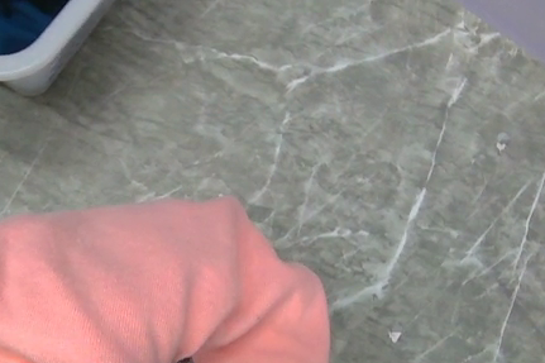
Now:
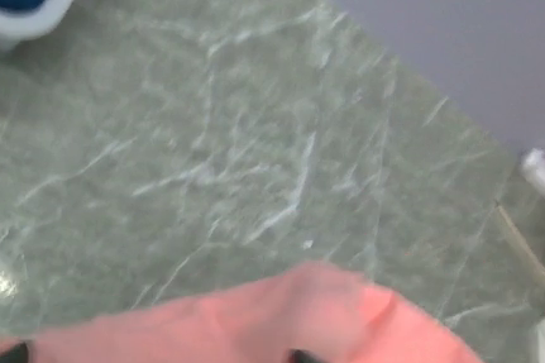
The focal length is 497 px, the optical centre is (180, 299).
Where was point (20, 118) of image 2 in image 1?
[46, 163]
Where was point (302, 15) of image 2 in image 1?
[429, 39]
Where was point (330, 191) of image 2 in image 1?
[439, 269]
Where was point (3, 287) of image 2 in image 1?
out of view
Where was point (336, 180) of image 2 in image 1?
[451, 254]
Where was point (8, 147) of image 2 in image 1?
[27, 195]
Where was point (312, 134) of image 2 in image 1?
[421, 192]
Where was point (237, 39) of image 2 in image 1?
[329, 72]
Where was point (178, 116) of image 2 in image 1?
[236, 166]
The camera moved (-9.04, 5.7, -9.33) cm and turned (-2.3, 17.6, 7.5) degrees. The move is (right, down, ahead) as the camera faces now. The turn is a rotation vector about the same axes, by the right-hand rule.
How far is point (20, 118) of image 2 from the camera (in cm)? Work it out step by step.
Same point in image 1: (46, 163)
Lens distortion: small
Corrected for the turn = (46, 163) rotated by (2.3, -17.6, -7.5) degrees = (-164, 151)
Disparity in x = -164 - 20 = -184 px
Pixels from centre = -164 - 180 = -344 px
Depth = (focal length · move right - pixels from centre · move ahead) / disparity = (497 · (-9.04) - (-344) · (-9.33)) / (-184) = (-4492.88 - 3209.52) / (-184) = -7702.4 / (-184) = 41.9 cm
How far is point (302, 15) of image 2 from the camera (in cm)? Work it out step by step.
Same point in image 1: (429, 39)
Lens distortion: small
Corrected for the turn = (429, 39) rotated by (2.3, -17.6, -7.5) degrees = (229, 18)
Disparity in x = 229 - 302 = -73 px
Pixels from centre = 229 - 180 = 49 px
Depth = (focal length · move right - pixels from centre · move ahead) / disparity = (497 · (-9.04) - 49 · (-9.33)) / (-73) = (-4492.88 - (-457.17)) / (-73) = -4035.71 / (-73) = 55.3 cm
